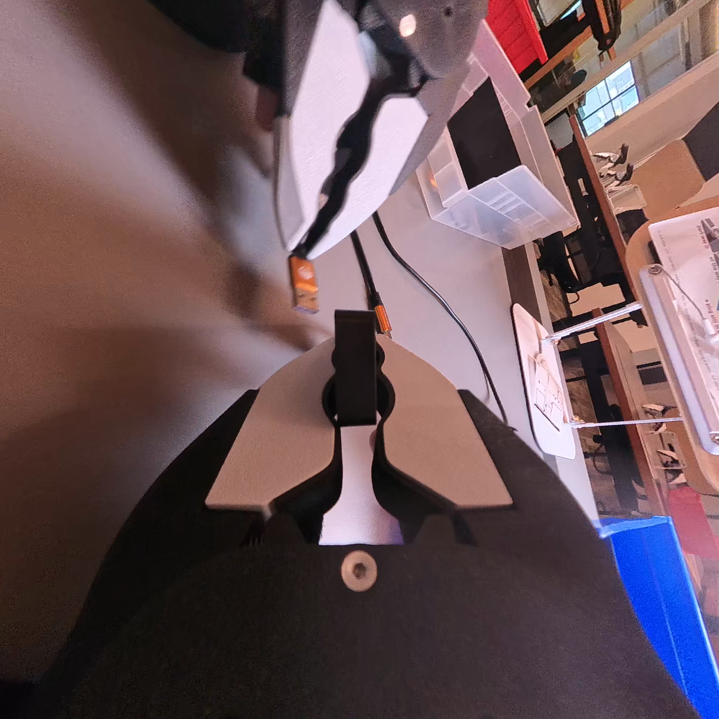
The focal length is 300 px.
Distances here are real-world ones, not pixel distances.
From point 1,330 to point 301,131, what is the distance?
5.20 inches

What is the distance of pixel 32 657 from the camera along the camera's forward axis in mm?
89

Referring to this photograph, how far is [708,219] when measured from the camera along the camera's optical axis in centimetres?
34.0

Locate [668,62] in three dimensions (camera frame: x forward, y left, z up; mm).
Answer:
(4046, -4146, 3980)

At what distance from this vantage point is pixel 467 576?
0.049m

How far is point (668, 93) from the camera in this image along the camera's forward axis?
3.482 meters

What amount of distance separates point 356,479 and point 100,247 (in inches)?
6.74

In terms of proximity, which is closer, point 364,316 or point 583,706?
point 583,706

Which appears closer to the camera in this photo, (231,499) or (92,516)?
(231,499)

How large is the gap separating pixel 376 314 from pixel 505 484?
178mm

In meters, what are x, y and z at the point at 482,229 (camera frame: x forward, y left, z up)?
(0.413, -0.168, 0.178)

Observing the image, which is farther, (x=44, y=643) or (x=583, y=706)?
(x=44, y=643)

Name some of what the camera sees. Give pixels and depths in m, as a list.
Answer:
- slim black hub (355,373): 0.076 m

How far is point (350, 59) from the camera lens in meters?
0.124

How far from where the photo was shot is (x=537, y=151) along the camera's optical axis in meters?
0.496

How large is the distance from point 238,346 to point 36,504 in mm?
90

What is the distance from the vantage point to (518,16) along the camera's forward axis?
61.8 cm

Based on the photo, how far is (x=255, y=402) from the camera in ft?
0.296
